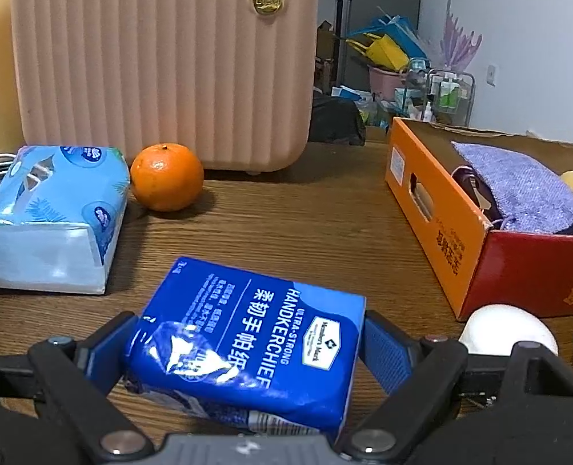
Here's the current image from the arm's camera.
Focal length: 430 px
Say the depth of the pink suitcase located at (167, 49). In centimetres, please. 35.0 centimetres.
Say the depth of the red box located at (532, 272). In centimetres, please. 24.2 centimetres.
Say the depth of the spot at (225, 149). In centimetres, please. 40.3 centimetres.
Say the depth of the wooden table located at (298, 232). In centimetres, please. 35.0 centimetres.
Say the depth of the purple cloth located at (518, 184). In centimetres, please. 26.8 centimetres.
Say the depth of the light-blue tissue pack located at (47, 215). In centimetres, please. 23.1 centimetres.
